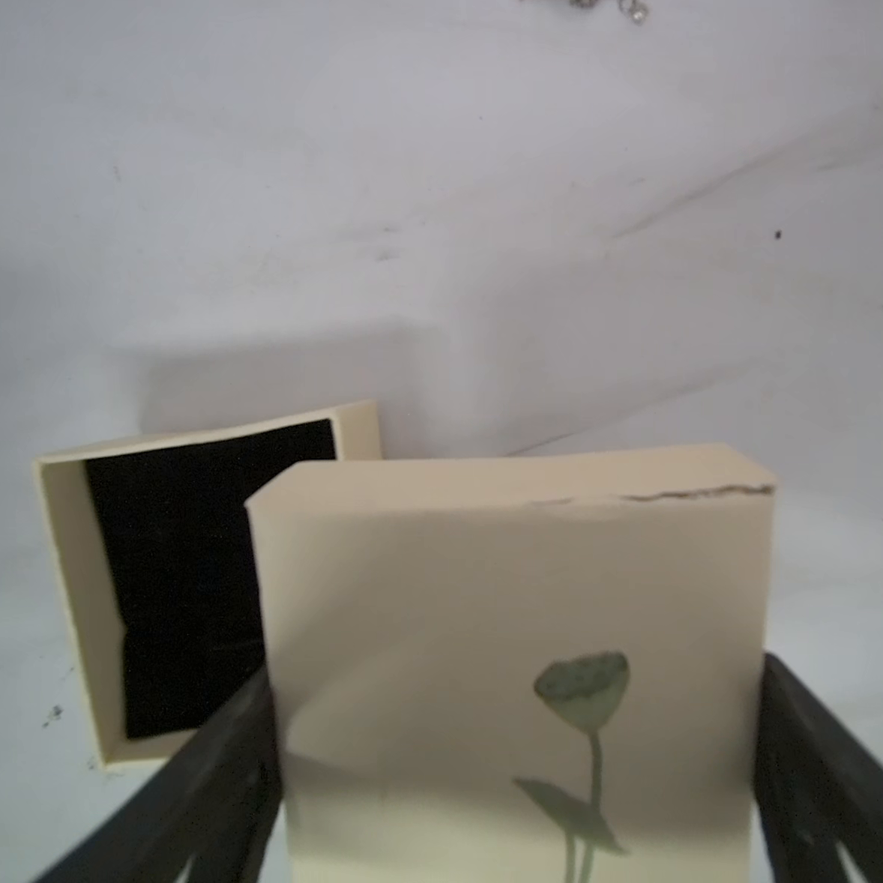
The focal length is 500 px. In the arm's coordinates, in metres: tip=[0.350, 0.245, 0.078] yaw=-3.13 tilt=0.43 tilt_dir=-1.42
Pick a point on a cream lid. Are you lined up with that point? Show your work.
Cream lid: pixel (503, 591)
Spot straight below the gripper: (507, 701)
Gap right in the image ≈ 0.000 m
Gap up in the image ≈ 0.025 m
Image right, in the arm's axes = (cos(yaw), sin(yaw)) = (cos(-3.13), sin(-3.13)) = (-1.000, -0.012)
Image up, in the arm's axes = (-sin(yaw), cos(yaw)) = (0.012, -1.000)
Move = gap right × image right + gap up × image up = 0.000 × (-1.000, -0.012) + 0.025 × (0.012, -1.000) = (0.000, -0.025) m
Target = tip + move = (0.350, 0.245) + (0.000, -0.025) = (0.350, 0.220) m
Length of the move = √(0.000² + (-0.025)²) = 0.025 m
Lined up (within 0.02 m)? 0.025 ≥ 0.02, so no
